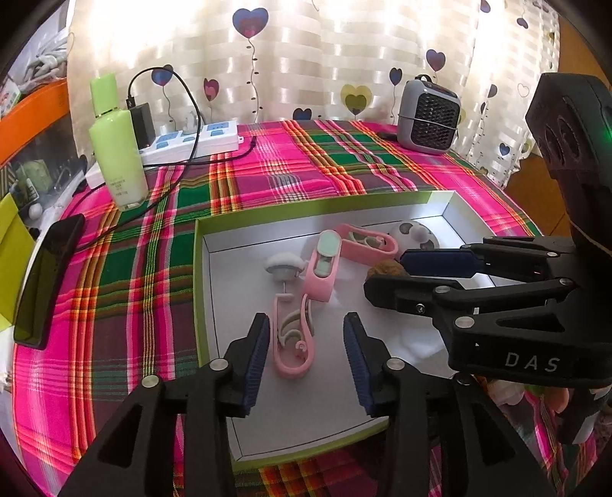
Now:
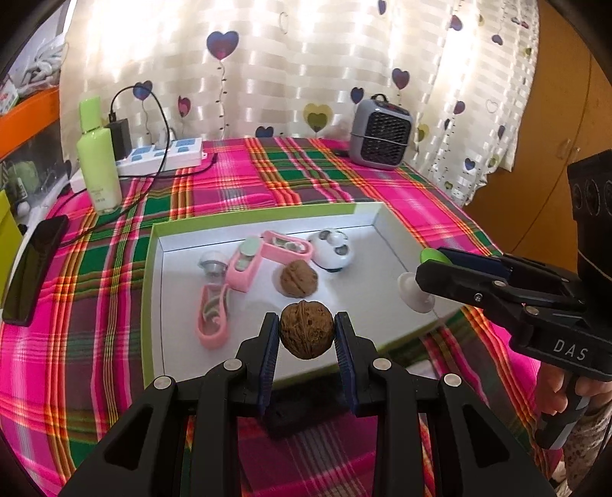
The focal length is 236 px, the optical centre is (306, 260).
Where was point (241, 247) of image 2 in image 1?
[317, 245]
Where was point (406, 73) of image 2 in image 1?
[442, 54]
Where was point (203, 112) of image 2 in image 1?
[233, 94]
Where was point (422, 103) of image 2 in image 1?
[460, 86]
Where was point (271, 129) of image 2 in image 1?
[308, 111]
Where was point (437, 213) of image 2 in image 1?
[492, 203]
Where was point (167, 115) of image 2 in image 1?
[193, 98]
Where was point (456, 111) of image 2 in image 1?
[489, 95]
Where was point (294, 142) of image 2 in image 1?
[336, 125]
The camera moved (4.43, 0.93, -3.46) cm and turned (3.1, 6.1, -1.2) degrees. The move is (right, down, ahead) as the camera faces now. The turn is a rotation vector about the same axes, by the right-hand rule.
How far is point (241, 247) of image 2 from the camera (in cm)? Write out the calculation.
Same point in image 1: (317, 245)
Lens distortion: small
Without the rotation = (317, 245) rotated by (-3.1, -6.1, 1.2) degrees = (292, 258)
Shift in x = 292 - 241 = 51 px
Pixels from centre = 292 - 306 = -14 px
Depth = (focal length * move right - pixels from centre * move ahead) / shift = (236 * 4.43 - (-14) * (-3.46)) / 51 = (1045.48 - 48.44) / 51 = 997.04 / 51 = 19.5 cm
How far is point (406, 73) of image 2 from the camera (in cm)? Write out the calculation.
Same point in image 1: (442, 54)
Lens distortion: too large to triangulate
Estimated depth: about 43.7 cm
